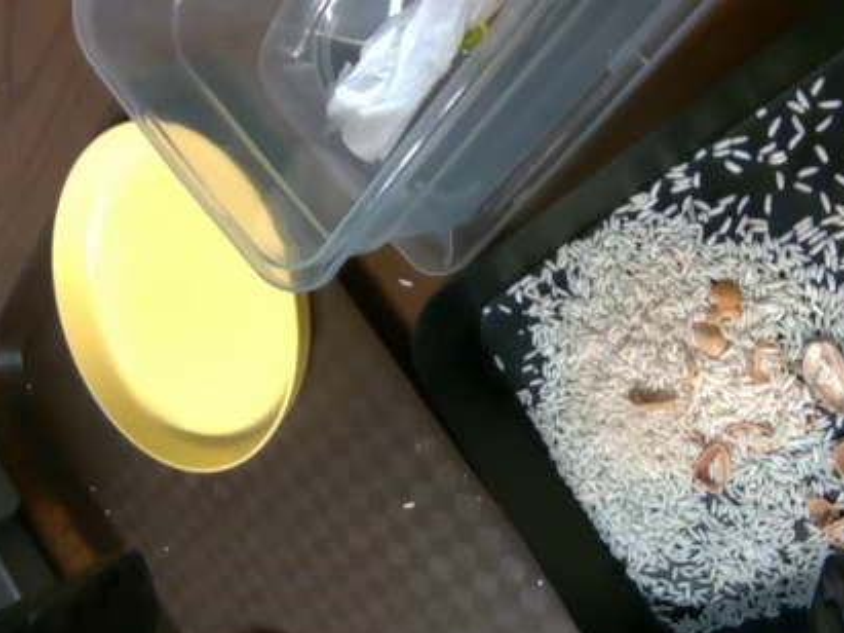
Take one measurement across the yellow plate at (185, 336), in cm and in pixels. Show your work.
True span ≈ 17.5 cm
Edges: (57, 207), (276, 427)
Span in the image = sqrt((276 - 57)^2 + (427 - 207)^2) = 310 px
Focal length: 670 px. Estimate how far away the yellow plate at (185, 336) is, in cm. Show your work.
Depth = focal length * true span / span in the image = 670 * 17.5 / 310 = 37.8 cm
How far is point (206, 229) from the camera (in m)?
0.345
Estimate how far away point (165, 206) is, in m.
0.355
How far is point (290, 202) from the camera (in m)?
0.231
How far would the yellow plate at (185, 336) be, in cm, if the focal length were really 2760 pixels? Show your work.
Depth = focal length * true span / span in the image = 2760 * 17.5 / 310 = 155.8 cm
